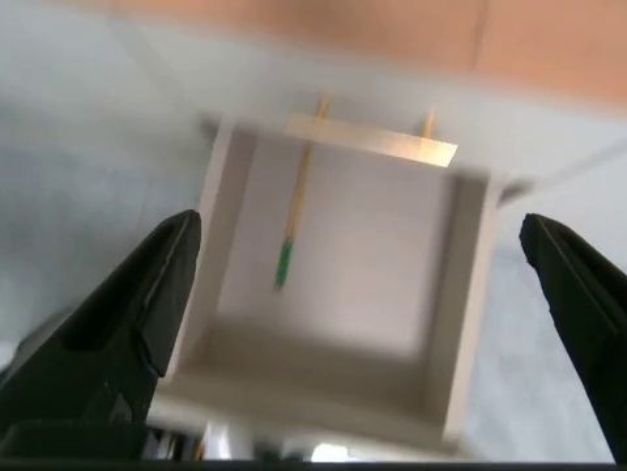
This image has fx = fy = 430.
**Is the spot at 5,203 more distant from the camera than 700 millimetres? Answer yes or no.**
yes

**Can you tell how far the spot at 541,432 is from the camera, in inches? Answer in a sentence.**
The camera is separated from the spot at 541,432 by 36.4 inches.

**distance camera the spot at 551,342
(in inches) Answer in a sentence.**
The spot at 551,342 appears at a camera distance of 37.5 inches.

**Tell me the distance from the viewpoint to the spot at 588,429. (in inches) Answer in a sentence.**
The spot at 588,429 appears at a camera distance of 36.3 inches.

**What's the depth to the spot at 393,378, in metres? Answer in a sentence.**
Seen from the camera, the spot at 393,378 lies at a depth of 0.625 metres.

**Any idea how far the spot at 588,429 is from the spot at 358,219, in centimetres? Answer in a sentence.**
The distance from the spot at 588,429 to the spot at 358,219 is 75.9 centimetres.

